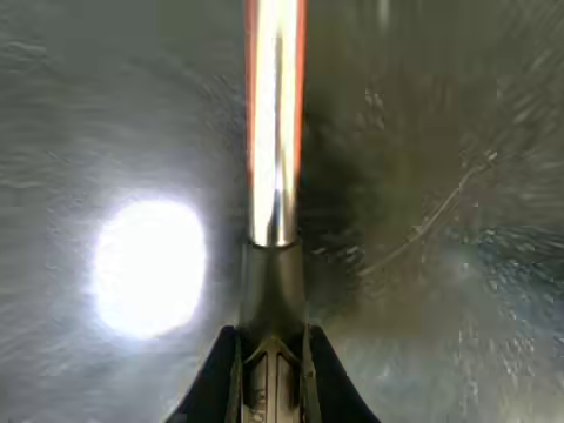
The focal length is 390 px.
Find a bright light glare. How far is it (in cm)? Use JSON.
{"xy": [149, 264], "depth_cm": 11.3}
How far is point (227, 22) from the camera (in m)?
0.098
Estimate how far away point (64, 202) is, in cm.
11.0
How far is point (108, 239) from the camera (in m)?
0.112
